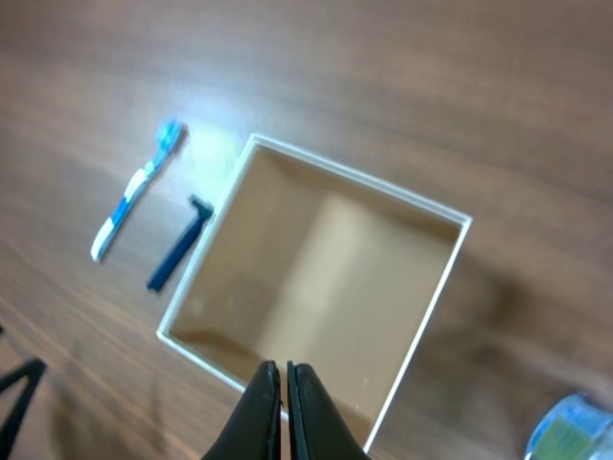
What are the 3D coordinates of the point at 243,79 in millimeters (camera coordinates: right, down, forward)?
(-74, -175, 479)

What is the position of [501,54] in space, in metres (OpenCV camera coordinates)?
(0.193, -0.175, 0.414)

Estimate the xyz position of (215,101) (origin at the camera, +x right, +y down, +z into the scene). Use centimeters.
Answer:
(-10.8, -15.1, 48.3)

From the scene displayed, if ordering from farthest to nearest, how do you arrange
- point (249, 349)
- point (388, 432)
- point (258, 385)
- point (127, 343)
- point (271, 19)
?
1. point (271, 19)
2. point (127, 343)
3. point (249, 349)
4. point (388, 432)
5. point (258, 385)

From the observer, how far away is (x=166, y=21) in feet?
1.714

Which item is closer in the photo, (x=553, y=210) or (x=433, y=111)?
(x=553, y=210)

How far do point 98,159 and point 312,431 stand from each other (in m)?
0.529

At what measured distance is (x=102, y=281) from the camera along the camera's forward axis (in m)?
0.474

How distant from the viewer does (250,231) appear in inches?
16.21

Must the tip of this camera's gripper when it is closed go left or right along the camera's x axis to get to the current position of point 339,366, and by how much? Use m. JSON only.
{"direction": "right", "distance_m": 0.034}

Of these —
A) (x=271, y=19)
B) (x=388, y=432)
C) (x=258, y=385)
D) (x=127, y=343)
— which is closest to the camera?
(x=258, y=385)

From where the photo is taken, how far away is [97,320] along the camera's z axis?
18.38 inches

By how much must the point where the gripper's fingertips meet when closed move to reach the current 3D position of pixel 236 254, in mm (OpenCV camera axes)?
(-65, -10, 307)

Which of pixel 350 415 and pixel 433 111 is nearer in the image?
pixel 350 415

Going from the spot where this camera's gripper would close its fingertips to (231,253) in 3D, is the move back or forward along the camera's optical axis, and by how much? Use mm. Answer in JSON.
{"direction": "forward", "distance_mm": 296}

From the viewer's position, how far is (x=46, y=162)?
0.526m

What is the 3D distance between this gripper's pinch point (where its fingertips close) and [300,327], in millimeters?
321

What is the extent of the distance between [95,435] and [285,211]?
0.321m

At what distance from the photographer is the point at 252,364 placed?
0.380m

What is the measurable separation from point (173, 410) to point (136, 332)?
0.306 feet

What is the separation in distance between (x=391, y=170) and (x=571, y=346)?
0.723ft

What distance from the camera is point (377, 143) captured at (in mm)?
428

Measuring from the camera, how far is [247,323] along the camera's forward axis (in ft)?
1.387

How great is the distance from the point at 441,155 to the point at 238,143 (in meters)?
0.218

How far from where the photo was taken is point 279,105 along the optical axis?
1.516 feet

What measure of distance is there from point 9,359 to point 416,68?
577 mm

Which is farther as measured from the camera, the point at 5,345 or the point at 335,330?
the point at 5,345
